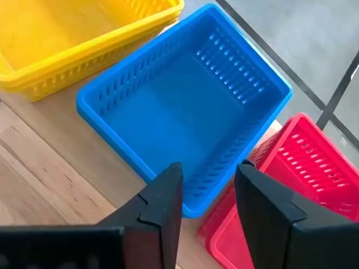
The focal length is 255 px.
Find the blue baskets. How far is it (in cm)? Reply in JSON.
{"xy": [182, 111], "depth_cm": 25.5}
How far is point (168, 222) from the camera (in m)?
0.07
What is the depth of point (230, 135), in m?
0.26
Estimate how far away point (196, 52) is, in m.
0.27
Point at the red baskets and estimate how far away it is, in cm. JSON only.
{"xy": [299, 182], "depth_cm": 29.1}
